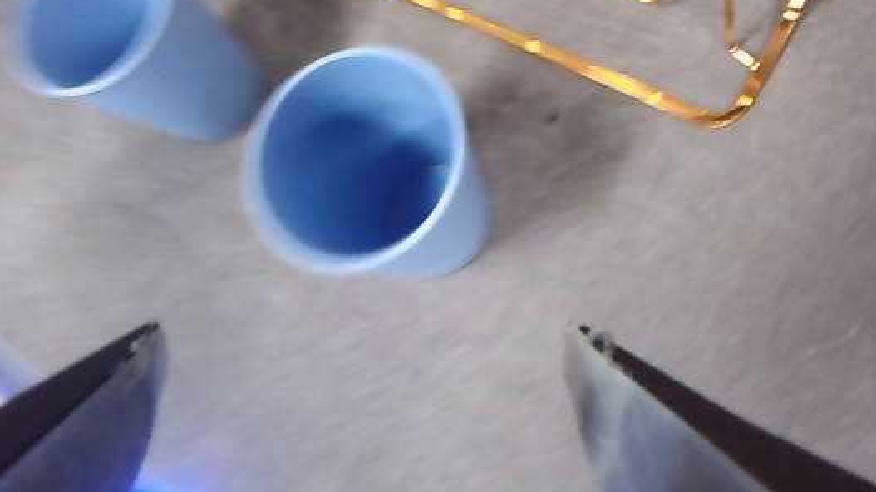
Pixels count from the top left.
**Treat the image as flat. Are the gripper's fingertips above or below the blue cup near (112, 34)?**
below

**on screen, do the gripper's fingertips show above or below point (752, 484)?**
above

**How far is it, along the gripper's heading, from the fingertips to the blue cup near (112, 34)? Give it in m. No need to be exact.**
0.28

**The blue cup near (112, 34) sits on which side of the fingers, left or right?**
left

